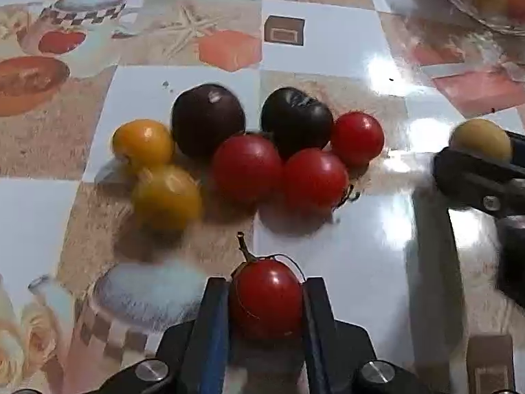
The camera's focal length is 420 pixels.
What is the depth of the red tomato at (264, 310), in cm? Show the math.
Actual span ≈ 2.4 cm
Endpoints: (263, 340), (268, 256)
Span in the image = sqrt((268 - 263)^2 + (340 - 256)^2) = 84 px
Distance = focal length * actual span / span in the image = 420 * 2.4 / 84 = 12.0 cm
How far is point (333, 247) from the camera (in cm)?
14.2
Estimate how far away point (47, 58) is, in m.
0.185
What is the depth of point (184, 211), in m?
0.129
